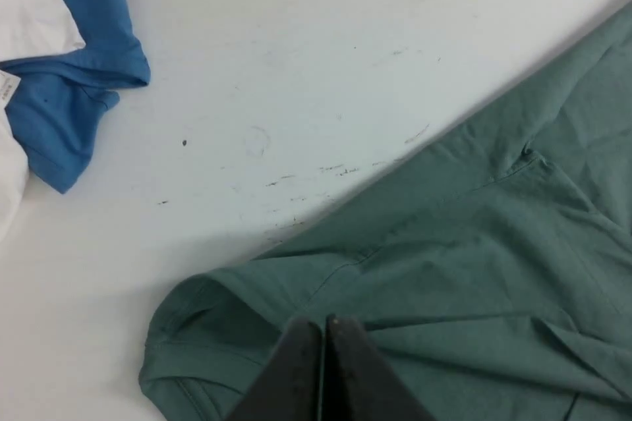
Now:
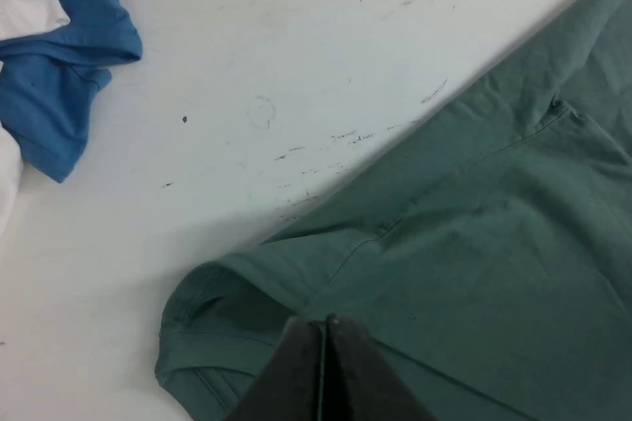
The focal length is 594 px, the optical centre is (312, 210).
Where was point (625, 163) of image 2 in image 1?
[587, 209]
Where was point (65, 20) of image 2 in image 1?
[81, 44]
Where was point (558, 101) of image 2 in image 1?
[529, 150]
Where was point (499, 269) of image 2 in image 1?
[469, 300]
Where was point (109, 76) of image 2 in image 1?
[117, 98]
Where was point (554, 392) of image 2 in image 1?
[515, 420]
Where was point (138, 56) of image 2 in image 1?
[145, 83]
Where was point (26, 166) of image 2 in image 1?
[31, 176]
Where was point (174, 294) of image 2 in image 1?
[162, 305]
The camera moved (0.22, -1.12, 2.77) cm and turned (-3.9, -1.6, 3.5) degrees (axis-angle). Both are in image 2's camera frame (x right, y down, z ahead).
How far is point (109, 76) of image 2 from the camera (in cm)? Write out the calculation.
In image 1: (117, 98)
Lens distortion: small
Corrected for the turn = (117, 98) rotated by (3.9, 1.6, -3.5) degrees = (125, 69)
Disparity in x = 125 − 109 = 16 px
Pixels from centre = 125 − 312 = -187 px
Depth = (focal length × move right − pixels from centre × move ahead) / disparity = (594 × 0.22 − (-187) × 2.77) / 16 = (130.68 − (-517.99)) / 16 = 648.67 / 16 = 40.5 cm
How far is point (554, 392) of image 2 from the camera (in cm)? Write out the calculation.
In image 1: (515, 420)
Lens distortion: small
Corrected for the turn = (515, 420) rotated by (3.9, 1.6, -3.5) degrees = (540, 364)
Disparity in y = 364 − 392 = -28 px
Pixels from centre = 364 − 210 = 154 px
Depth = (focal length × move down − pixels from centre × move ahead) / disparity = (594 × (-1.12) − 154 × 2.77) / (-28) = (-665.28 − 426.58) / (-28) = -1091.86 / (-28) = 39.0 cm
